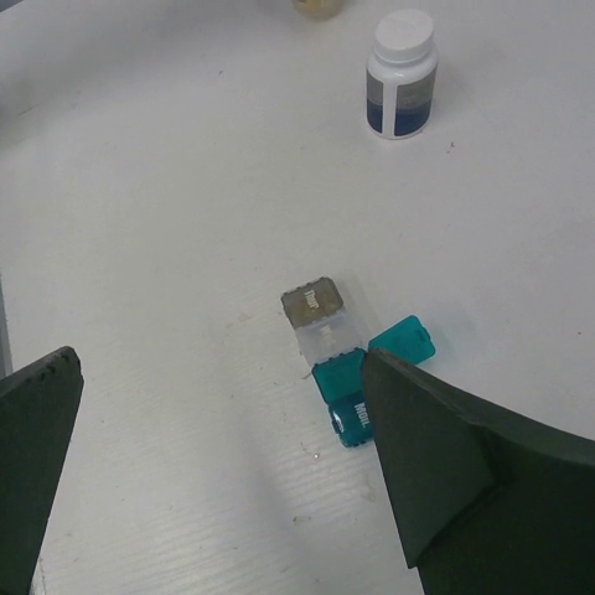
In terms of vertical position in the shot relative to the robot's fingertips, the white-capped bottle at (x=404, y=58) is further up.
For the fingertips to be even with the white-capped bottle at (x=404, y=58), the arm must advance 26.1 cm.
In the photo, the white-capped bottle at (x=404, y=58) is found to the right of the gripper.
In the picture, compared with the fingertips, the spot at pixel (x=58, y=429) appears lower.
